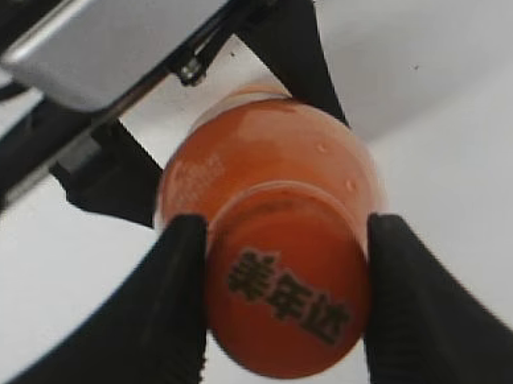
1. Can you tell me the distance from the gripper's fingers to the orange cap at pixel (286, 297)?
0.014 meters.
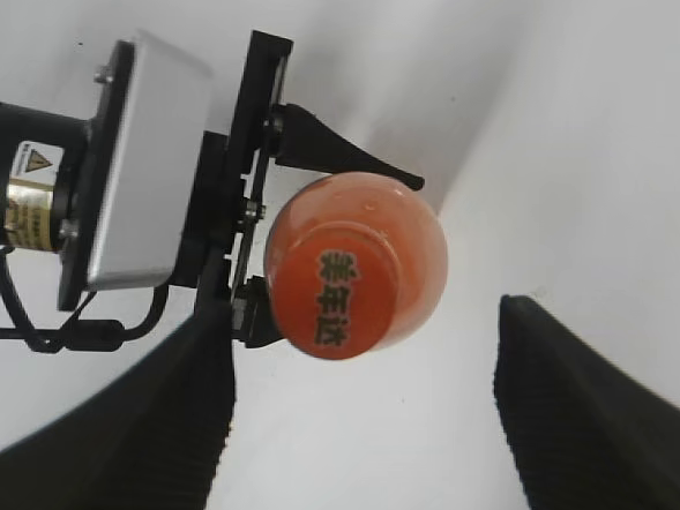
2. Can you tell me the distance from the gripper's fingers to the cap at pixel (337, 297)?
0.020 meters.
